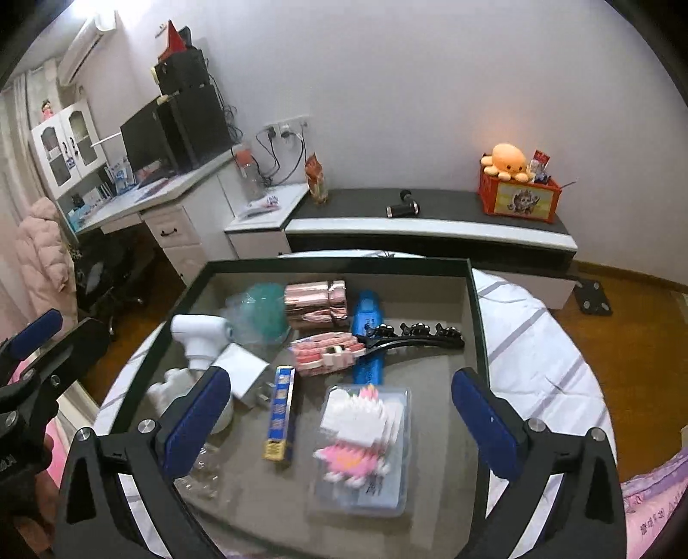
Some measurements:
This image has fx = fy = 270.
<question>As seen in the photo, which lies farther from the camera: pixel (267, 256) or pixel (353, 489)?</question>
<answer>Looks like pixel (267, 256).</answer>
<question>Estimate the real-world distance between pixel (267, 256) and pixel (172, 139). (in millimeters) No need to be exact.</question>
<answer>~704 mm</answer>
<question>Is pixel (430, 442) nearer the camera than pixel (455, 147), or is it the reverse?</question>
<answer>Pixel (430, 442), by the look of it.</answer>
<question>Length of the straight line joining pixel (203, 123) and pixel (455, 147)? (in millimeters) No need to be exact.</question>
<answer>roughly 1096 mm</answer>
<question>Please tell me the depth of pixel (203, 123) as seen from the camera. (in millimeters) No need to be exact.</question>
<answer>Estimated at 875 mm.</answer>
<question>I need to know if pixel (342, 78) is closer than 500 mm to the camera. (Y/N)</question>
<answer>N</answer>
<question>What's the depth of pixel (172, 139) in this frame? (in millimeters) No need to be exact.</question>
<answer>822 mm, roughly.</answer>
